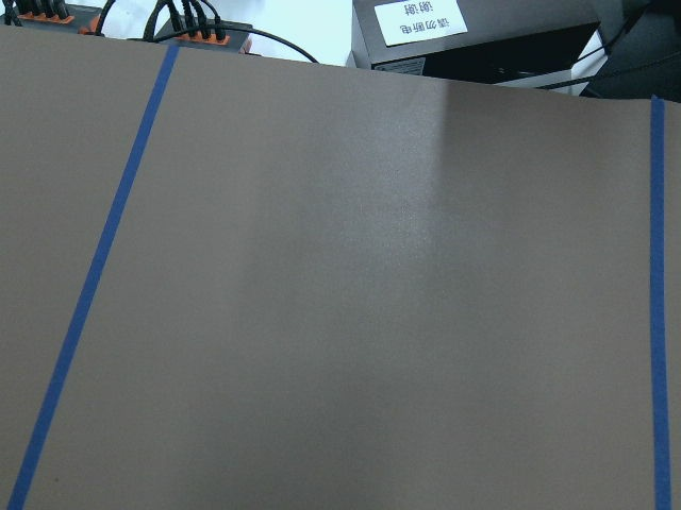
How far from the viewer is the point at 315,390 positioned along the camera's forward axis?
32.9cm

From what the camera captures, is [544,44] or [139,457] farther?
[544,44]

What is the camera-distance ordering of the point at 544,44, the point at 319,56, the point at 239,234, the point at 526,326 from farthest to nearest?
the point at 319,56 > the point at 544,44 > the point at 239,234 > the point at 526,326

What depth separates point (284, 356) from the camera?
0.337 meters

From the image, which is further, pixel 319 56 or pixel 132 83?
pixel 319 56

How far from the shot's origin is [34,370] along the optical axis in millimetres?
335

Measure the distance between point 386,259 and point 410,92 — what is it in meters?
0.146

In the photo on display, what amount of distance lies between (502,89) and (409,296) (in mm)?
194

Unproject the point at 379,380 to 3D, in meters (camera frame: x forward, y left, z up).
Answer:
(0.331, -0.026, -0.086)

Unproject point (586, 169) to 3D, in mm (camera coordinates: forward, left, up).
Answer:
(379, -190, 65)

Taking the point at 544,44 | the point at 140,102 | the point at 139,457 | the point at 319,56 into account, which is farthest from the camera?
the point at 319,56

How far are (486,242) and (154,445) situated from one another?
0.879 feet

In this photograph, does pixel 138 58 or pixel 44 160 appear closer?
pixel 44 160

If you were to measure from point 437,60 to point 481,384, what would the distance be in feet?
1.003

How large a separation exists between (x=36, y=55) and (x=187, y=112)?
148 millimetres

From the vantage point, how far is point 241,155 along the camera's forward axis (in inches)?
15.21

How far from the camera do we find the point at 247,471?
314 millimetres

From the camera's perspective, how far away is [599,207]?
36.9 cm

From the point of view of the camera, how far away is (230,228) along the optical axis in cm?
36.7

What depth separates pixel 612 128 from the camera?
0.390m

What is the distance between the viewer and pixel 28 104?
0.403 meters

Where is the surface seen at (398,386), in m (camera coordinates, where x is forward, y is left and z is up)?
(0.329, -0.039, -0.089)

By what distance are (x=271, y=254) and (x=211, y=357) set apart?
0.275 ft
